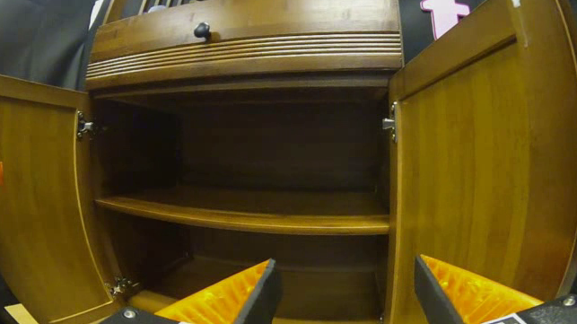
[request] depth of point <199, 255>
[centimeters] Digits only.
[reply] 87.8
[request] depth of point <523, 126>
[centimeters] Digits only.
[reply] 11.0
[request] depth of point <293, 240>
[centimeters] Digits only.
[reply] 83.5
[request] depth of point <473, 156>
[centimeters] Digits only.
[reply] 17.2
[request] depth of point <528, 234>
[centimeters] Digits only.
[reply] 10.6
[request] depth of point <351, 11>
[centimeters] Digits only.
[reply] 37.9
